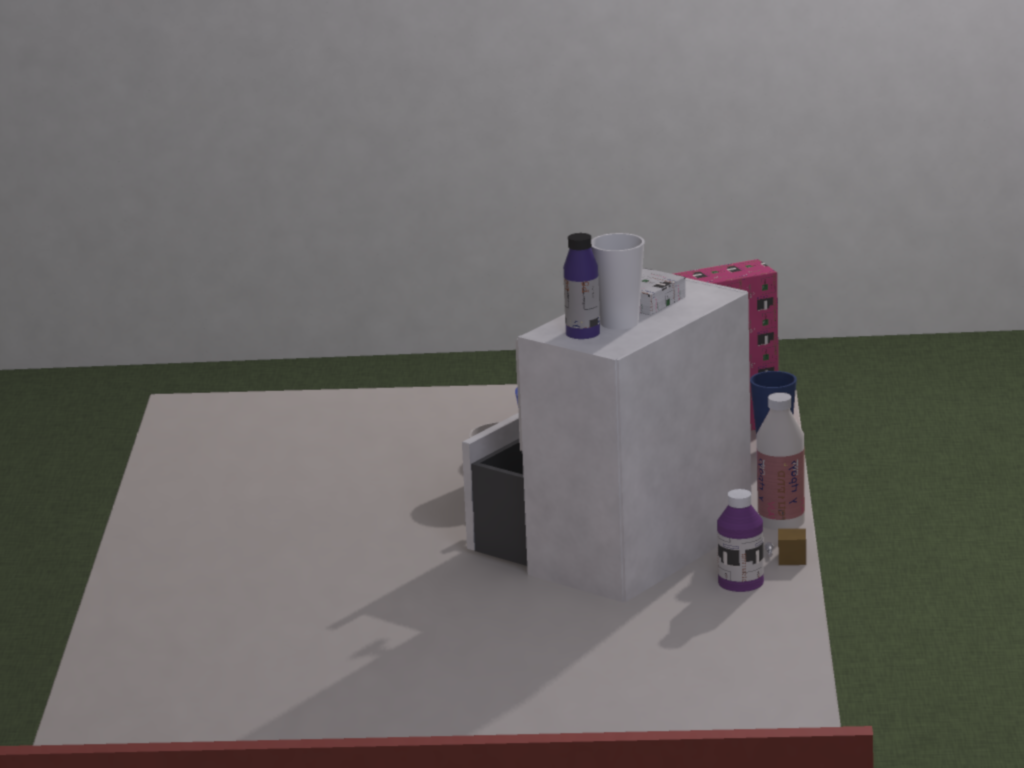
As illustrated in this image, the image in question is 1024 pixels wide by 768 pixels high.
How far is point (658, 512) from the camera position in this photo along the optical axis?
4452 mm

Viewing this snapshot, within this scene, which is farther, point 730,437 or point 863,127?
point 863,127

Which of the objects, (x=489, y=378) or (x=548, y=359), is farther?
(x=489, y=378)

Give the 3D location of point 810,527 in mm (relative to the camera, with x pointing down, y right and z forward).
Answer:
(192, 399, 4627)

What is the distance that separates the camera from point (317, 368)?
295.26 inches

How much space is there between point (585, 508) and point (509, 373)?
3.012 metres

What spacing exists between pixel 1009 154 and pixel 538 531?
3.165 m

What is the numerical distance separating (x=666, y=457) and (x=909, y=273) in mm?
3145

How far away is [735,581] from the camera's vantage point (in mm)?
4443

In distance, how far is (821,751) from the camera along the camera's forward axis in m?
3.643

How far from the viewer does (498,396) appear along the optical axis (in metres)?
5.112

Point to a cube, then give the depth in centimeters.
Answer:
[792,546], 450.7 centimeters

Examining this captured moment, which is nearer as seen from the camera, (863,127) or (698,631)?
(698,631)

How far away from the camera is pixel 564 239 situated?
24.492 feet

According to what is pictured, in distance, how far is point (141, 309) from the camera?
7519 millimetres

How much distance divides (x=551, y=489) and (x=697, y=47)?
3.004m

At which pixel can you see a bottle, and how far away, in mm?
(581, 288), 4359 mm

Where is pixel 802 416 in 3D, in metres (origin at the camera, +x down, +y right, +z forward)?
(0.067, 0.598, 7.134)

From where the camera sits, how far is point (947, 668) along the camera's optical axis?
19.783ft
